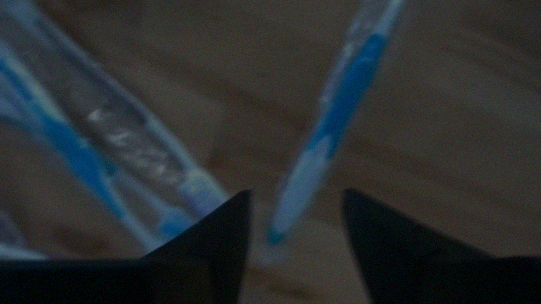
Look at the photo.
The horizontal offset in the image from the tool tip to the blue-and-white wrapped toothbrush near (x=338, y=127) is 0.019 metres right.
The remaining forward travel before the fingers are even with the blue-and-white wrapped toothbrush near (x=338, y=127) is 0.029 metres.
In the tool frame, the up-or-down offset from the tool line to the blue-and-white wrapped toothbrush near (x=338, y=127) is 0.021 metres up.
